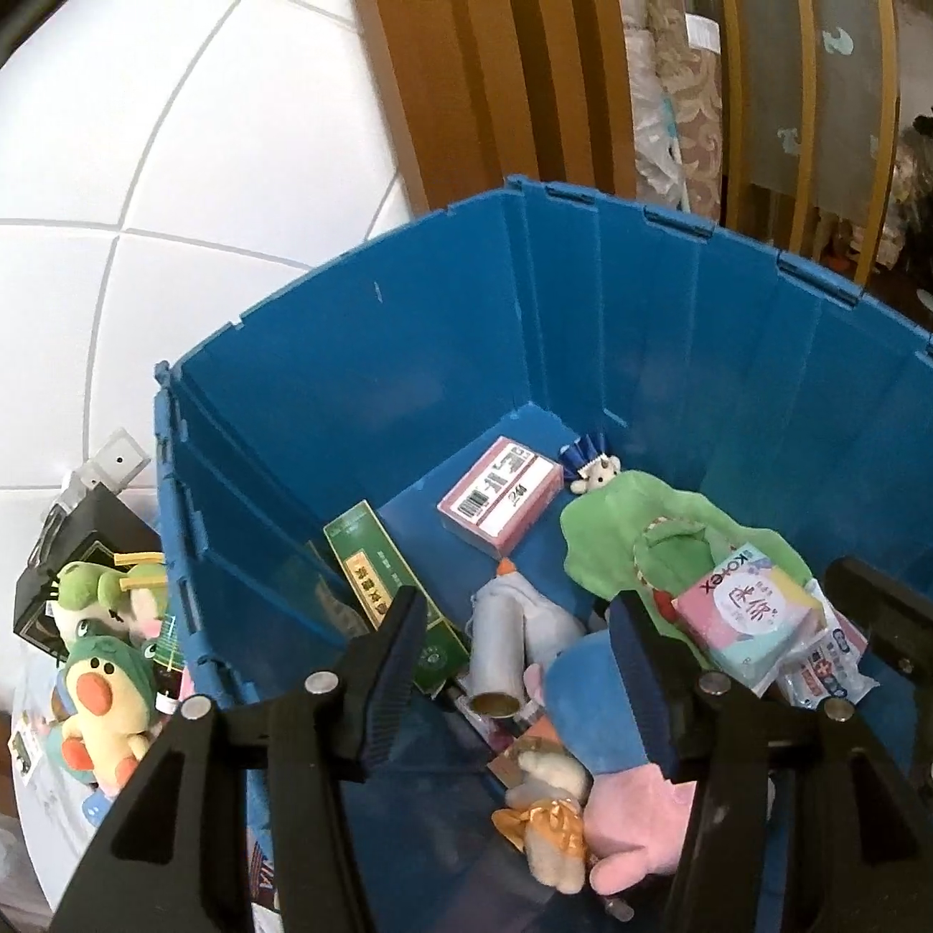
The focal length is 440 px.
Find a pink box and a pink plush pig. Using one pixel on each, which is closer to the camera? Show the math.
Pink box: pixel (502, 496), depth ≈ 45.2 cm
Pink plush pig: pixel (631, 812), depth ≈ 19.8 cm
Compare the depths: 19.8 < 45.2
Answer: pink plush pig
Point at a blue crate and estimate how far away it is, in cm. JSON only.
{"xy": [387, 374], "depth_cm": 43.6}
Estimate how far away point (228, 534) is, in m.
0.21
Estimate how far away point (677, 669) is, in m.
0.08
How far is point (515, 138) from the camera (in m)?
0.54
